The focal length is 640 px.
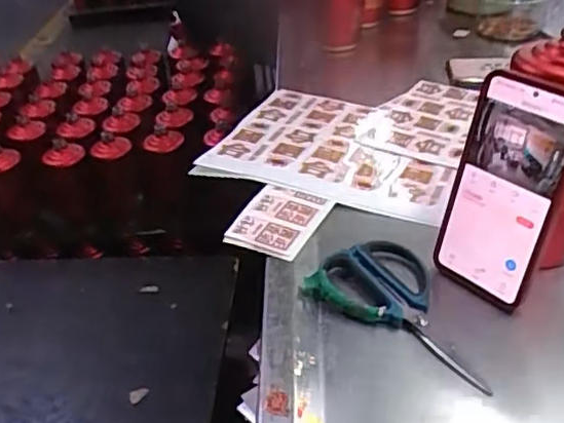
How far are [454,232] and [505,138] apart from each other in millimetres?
88

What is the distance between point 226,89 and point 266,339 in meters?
0.939

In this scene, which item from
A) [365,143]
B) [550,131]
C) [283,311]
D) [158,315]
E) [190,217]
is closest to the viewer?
[550,131]

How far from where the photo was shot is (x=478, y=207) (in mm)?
498

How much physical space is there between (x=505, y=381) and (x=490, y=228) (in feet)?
0.386

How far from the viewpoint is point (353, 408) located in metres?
0.430

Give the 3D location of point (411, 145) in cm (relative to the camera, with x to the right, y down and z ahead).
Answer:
(14.7, -7.5, 73.2)

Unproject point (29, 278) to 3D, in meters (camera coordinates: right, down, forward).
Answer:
(-0.485, 0.129, 1.207)

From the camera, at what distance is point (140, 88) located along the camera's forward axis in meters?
1.417

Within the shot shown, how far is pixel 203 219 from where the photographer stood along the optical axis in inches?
48.03

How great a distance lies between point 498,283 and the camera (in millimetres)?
498

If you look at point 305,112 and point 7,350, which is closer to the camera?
point 305,112

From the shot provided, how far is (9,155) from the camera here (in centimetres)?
120.1

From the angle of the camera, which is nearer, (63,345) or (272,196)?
(272,196)

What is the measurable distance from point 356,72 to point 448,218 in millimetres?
569

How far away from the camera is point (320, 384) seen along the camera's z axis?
450 millimetres

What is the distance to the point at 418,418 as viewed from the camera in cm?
41.8

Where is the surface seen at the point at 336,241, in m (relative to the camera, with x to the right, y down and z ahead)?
(0.052, 0.029, 0.615)

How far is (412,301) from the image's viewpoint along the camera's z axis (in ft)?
1.641

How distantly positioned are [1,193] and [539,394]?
3.827 feet

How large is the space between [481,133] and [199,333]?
647mm

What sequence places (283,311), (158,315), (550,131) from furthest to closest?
1. (158,315)
2. (283,311)
3. (550,131)

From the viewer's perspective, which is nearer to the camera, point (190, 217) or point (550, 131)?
point (550, 131)
